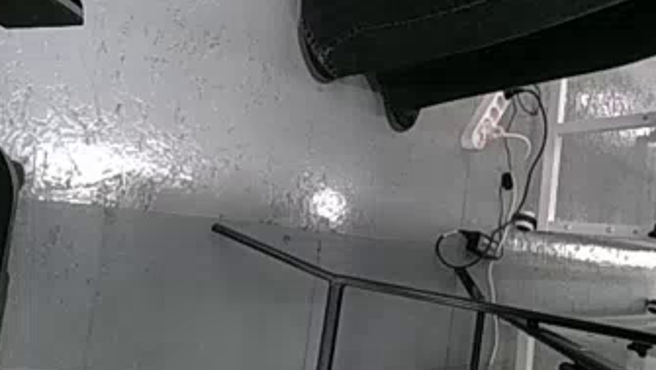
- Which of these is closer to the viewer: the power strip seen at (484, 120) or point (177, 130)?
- point (177, 130)
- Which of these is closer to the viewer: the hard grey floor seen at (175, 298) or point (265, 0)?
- the hard grey floor seen at (175, 298)
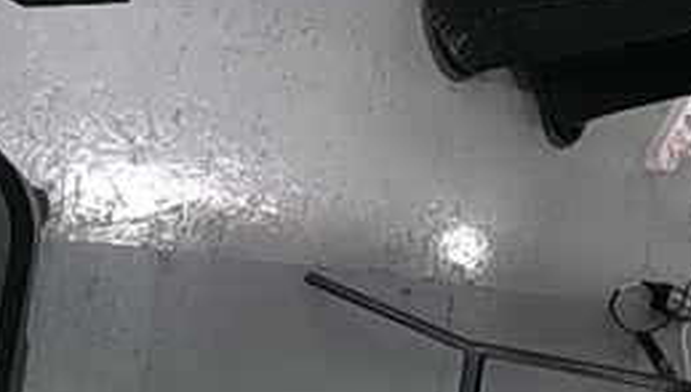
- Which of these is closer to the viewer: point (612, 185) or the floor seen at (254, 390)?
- the floor seen at (254, 390)
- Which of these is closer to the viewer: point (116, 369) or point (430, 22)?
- point (116, 369)
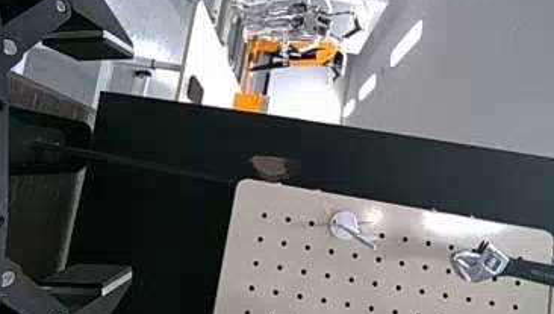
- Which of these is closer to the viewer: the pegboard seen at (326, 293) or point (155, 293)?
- the pegboard seen at (326, 293)
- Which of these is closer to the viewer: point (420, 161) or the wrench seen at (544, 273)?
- the wrench seen at (544, 273)
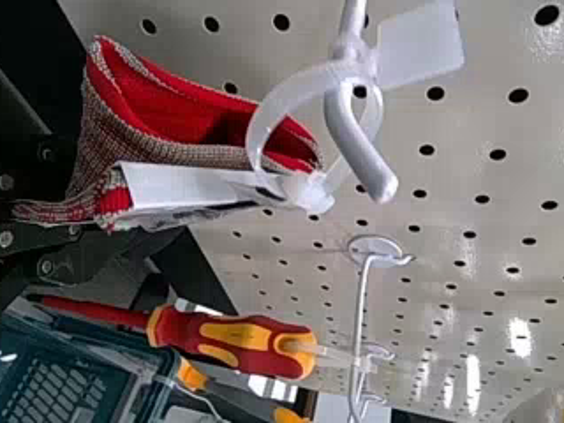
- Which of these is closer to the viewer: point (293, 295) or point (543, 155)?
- point (543, 155)
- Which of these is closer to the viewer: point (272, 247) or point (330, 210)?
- point (330, 210)
